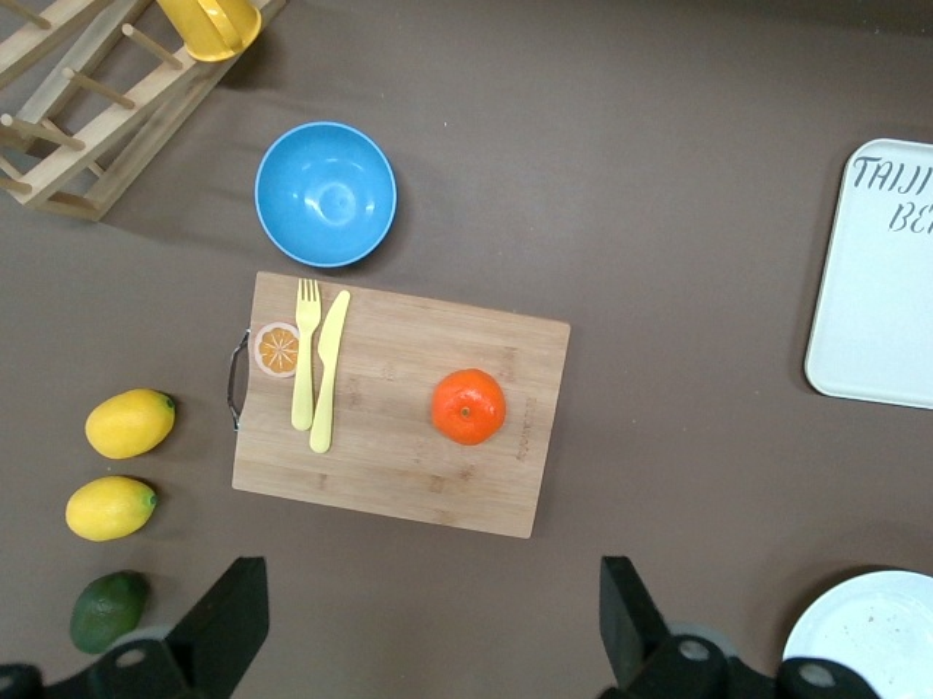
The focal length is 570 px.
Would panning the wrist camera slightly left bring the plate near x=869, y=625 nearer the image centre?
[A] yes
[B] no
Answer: [B] no
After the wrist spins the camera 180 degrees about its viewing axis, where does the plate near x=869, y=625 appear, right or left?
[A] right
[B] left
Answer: [B] left
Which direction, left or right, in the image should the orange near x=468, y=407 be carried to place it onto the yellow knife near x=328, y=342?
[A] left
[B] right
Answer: [A] left
